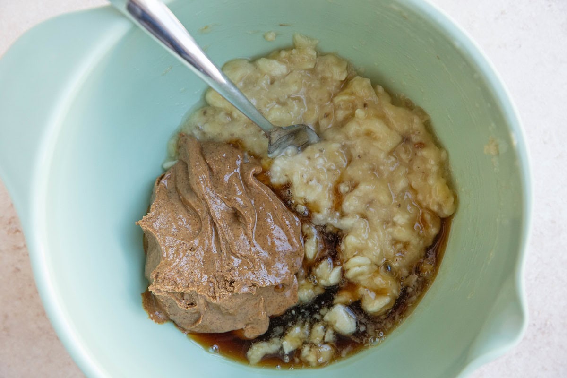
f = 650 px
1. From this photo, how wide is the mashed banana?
about 13.1 cm
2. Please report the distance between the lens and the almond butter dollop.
about 30.2 cm
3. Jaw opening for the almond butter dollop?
about 7.4 cm
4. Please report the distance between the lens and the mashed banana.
about 31.5 cm
